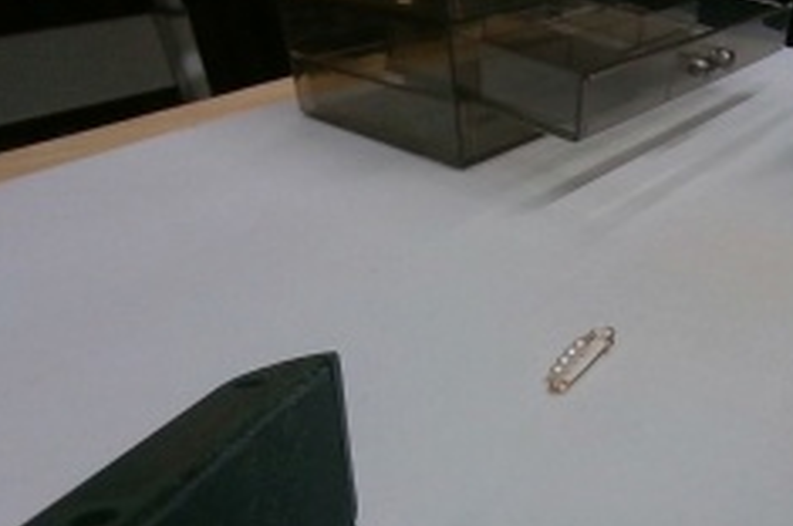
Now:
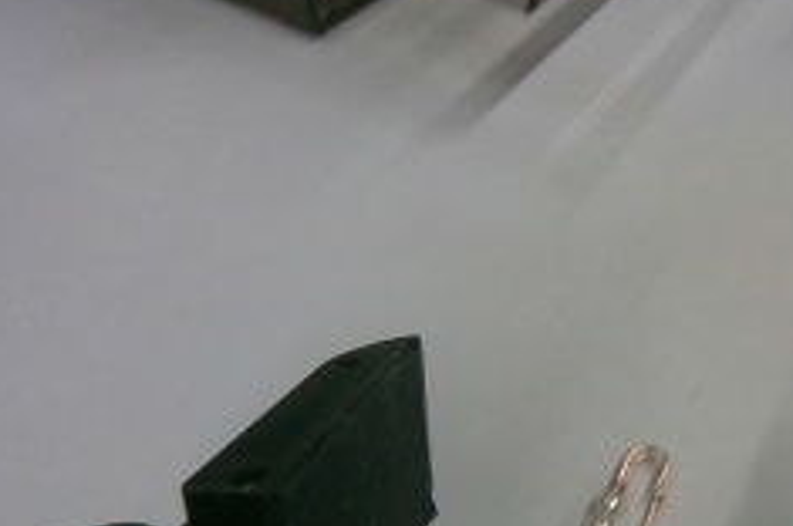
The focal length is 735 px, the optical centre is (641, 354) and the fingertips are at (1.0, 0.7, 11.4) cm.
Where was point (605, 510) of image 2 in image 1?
[575, 347]
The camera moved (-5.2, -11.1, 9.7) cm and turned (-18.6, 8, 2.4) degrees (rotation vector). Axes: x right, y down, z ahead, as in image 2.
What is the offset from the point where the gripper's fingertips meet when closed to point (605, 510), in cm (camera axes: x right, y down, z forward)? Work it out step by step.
Same point in image 1: (575, 347)
Lens distortion: small
Corrected for the turn = (575, 347) rotated by (18.6, -8, -2.4) degrees = (456, 101)
Disparity in y = 101 - 510 = -409 px
Pixels from centre = 101 - 354 = -253 px
Depth = (focal length * move down - pixels from centre * move ahead) / disparity = (735 * (-11.1) - (-253) * 9.7) / (-409) = (-8158.5 - (-2454.1)) / (-409) = -5704.4 / (-409) = 13.9 cm
Right of the camera = (x - centre x) * depth / focal length = (605 - 641) * 13.9 / 735 = -0.7 cm
Down from the camera = (y - centre y) * depth / focal length = (510 - 354) * 13.9 / 735 = 3.0 cm
Offset = (right, down, depth) - fingertips = (-0.7, 3.0, 13.9) - (1.0, 0.7, 11.4) = (-1.7, 2.3, 2.5) cm
Between the fingers? no
